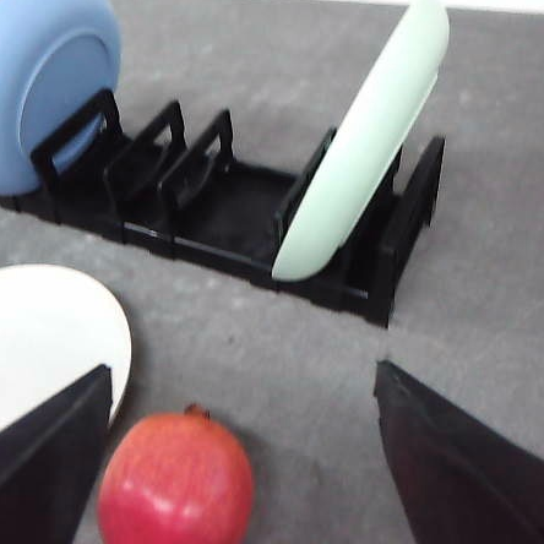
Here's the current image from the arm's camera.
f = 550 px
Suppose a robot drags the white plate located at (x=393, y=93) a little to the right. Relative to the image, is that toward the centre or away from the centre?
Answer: Away from the centre.
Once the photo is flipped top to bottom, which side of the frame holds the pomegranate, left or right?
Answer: Left.
